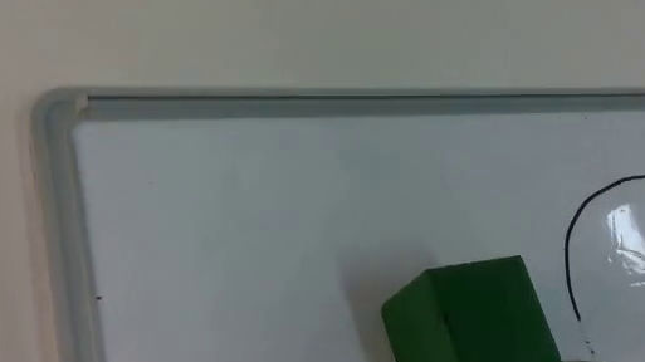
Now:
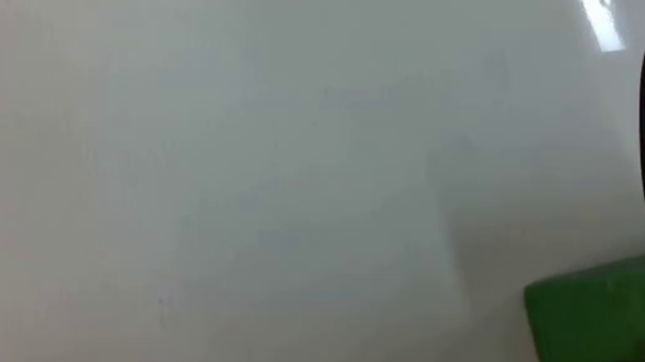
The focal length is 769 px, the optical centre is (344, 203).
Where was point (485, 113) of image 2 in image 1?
[502, 254]
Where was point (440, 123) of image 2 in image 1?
[483, 257]
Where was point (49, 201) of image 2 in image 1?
[346, 272]
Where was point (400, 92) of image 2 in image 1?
[466, 243]
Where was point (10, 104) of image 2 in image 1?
[334, 240]
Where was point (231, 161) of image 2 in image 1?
[404, 264]
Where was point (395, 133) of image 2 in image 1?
[465, 259]
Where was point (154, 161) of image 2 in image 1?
[378, 262]
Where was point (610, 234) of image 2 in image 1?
[560, 308]
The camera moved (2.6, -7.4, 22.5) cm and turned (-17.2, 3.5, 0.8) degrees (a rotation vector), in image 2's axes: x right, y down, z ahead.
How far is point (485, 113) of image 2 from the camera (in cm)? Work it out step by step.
Same point in image 1: (502, 254)
Lens distortion: small
Corrected for the turn = (502, 254) rotated by (17.2, -3.5, -0.8) degrees = (456, 18)
Shift in y = 18 − 113 = -95 px
Pixels from centre = 18 − 203 = -185 px
Depth = (focal length × move down − pixels from centre × move ahead) ÷ shift = (769 × (-7.4) − (-185) × 22.5) ÷ (-95) = (-5690.6 − (-4162.5)) ÷ (-95) = -1528.1 ÷ (-95) = 16.1 cm
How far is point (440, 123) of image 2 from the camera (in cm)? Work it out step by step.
Same point in image 1: (483, 257)
Lens distortion: small
Corrected for the turn = (483, 257) rotated by (17.2, -3.5, -0.8) degrees = (437, 22)
Shift in y = 22 − 123 = -101 px
Pixels from centre = 22 − 203 = -181 px
Depth = (focal length × move down − pixels from centre × move ahead) ÷ shift = (769 × (-7.4) − (-181) × 22.5) ÷ (-101) = (-5690.6 − (-4072.5)) ÷ (-101) = -1618.1 ÷ (-101) = 16.0 cm
